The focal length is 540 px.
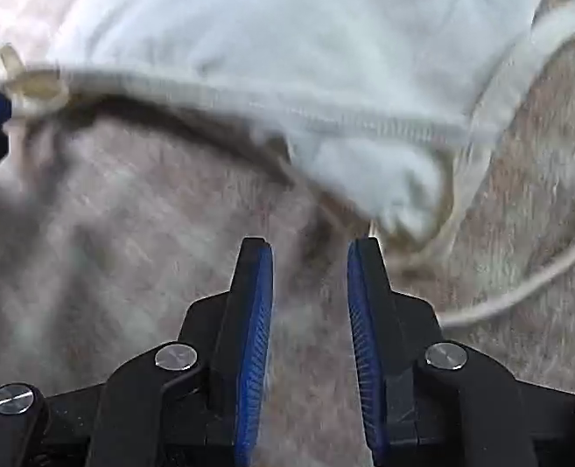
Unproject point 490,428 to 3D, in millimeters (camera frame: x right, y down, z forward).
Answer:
(26, 27, 65)

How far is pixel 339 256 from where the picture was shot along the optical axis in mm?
170

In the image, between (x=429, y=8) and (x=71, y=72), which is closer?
(x=429, y=8)

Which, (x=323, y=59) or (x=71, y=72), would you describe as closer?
(x=323, y=59)

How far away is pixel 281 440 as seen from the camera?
160 mm

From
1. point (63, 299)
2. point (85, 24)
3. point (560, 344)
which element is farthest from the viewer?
point (85, 24)

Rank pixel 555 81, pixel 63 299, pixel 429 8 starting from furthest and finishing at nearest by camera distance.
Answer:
pixel 63 299 > pixel 429 8 > pixel 555 81

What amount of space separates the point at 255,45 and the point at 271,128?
0.040 m

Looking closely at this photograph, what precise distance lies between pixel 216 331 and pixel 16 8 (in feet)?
1.073

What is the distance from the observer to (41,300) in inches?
8.39

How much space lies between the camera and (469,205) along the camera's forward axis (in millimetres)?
157

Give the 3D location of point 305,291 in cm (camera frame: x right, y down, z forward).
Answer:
(0.6, 1.9, 17.1)

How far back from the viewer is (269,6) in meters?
0.203

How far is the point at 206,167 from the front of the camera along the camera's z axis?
0.198 meters

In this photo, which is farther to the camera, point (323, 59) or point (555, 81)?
point (323, 59)

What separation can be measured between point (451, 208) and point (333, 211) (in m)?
0.038

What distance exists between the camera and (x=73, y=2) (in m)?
0.281

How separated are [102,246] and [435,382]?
0.533ft

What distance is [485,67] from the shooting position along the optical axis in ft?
0.547

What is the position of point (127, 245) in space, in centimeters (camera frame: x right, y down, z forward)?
(-6.1, 0.6, 20.2)

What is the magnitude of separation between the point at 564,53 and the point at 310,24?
0.095 metres

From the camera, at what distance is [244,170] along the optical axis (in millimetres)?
192

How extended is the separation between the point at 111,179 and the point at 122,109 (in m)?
0.033
